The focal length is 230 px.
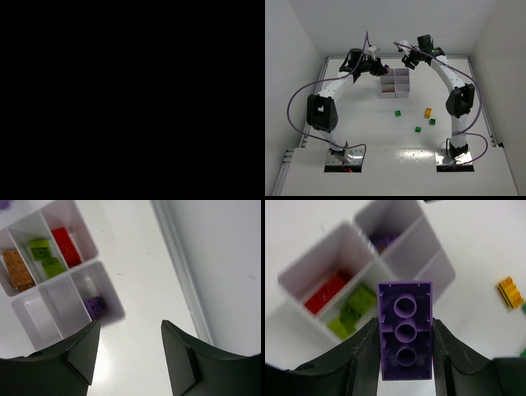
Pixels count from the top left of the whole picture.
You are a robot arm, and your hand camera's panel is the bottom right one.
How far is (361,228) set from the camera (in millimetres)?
295

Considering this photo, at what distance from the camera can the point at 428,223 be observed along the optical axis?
0.302m

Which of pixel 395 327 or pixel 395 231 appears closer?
pixel 395 327

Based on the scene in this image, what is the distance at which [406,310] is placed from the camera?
0.432ft

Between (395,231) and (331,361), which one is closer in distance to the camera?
(331,361)

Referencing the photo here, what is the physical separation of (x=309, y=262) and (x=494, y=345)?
351 millimetres

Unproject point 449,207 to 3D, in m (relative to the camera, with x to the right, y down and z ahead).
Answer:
(0.114, -0.190, 0.463)

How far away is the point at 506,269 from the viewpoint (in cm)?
47.1

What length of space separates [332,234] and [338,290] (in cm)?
9.4

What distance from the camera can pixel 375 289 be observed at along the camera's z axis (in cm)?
33.0

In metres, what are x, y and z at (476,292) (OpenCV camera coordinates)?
(0.160, -0.010, 0.431)

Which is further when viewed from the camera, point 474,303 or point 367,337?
point 474,303

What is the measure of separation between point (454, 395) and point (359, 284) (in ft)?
0.902

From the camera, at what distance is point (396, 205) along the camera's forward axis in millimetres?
316

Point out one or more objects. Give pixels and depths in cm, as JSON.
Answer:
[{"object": "containers", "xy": [420, 257], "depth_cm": 36.8}, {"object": "red lego", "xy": [325, 292], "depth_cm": 30.4}, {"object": "purple lego", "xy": [406, 330], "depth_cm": 13.5}]

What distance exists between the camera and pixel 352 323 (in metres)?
0.334

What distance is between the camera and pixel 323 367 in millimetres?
75

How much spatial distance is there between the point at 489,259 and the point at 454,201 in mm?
148
